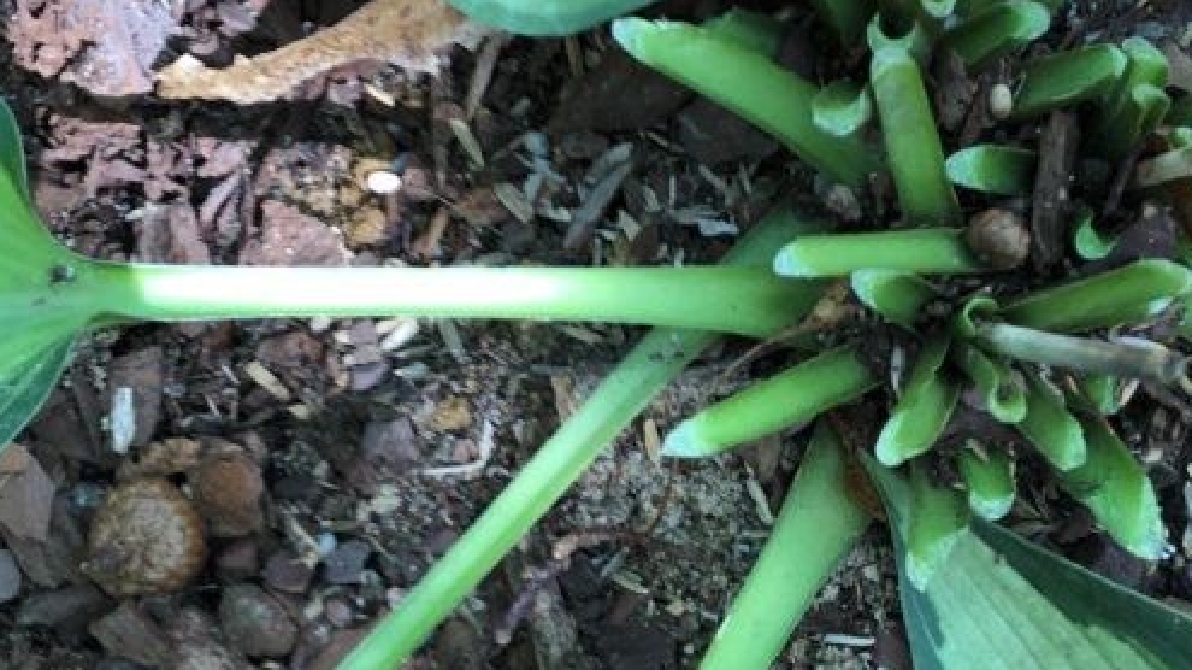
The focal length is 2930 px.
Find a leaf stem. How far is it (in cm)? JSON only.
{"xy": [456, 295], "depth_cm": 54.4}
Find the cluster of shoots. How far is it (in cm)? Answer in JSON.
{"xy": [1007, 220], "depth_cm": 55.0}
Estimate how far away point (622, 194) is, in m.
0.595
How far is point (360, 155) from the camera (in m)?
0.592
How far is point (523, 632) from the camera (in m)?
0.594
